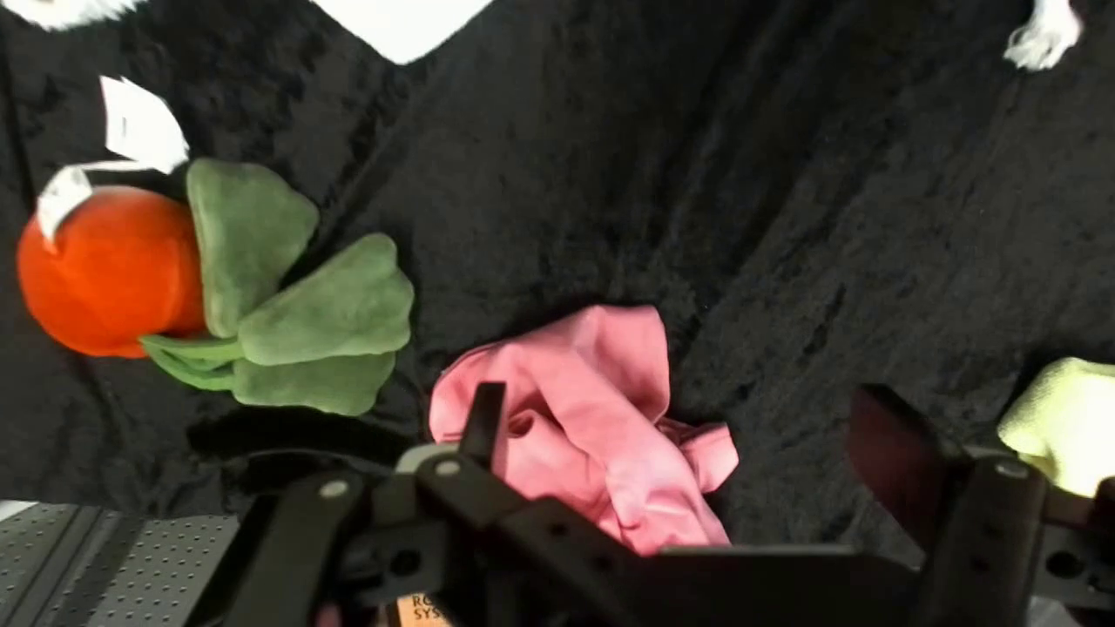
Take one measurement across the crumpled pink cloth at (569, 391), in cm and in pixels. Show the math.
Real size ≈ 16.2 cm
Endpoints: (479, 346), (731, 473)
Size in pixels = √((731 - 479)² + (473 - 346)²) = 282 px
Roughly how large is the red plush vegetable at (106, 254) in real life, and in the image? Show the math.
Real size ≈ 7.0 cm
Endpoints: (101, 188), (116, 356)
Size in pixels = √((116 - 101)² + (356 - 188)²) = 169 px
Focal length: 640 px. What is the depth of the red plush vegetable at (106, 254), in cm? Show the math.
Distance from the camera = focal length × real size / size in pixels = 640 × 7.0 / 169 = 26.5 cm
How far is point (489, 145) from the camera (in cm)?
30.1
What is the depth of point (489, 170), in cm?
30.6
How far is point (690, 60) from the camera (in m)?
0.286
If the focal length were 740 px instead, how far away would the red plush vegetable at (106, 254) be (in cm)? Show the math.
Distance from the camera = focal length × real size / size in pixels = 740 × 7.0 / 169 = 30.7 cm
